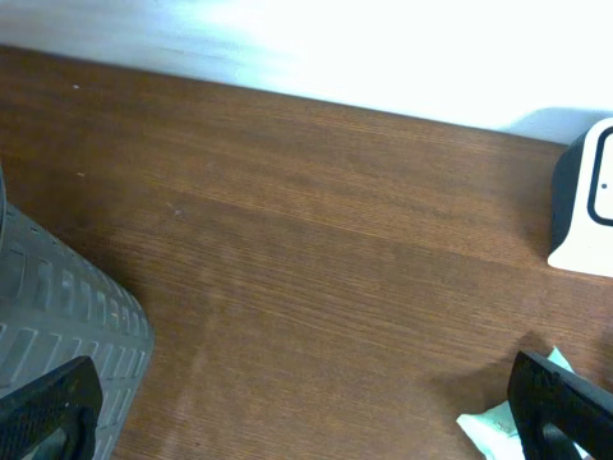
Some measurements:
What's the depth of the surface at [114, 340] in this frame?
a) 10.2cm b) 29.1cm c) 17.2cm d) 6.1cm

b

Does the camera see the surface at [506, 332] at a greater distance than the surface at [5, 265]?
a) Yes b) No

a

For this image, is the surface at [249, 362] less than 70cm away from the camera?
a) Yes b) No

a

hey which is further back, the surface at [10, 306] or the surface at [281, 123]
a) the surface at [10, 306] b) the surface at [281, 123]

b

If I'm looking through this camera, how far away is the surface at [308, 382]?
a) 18.2cm b) 79.1cm c) 8.8cm d) 38.0cm

d

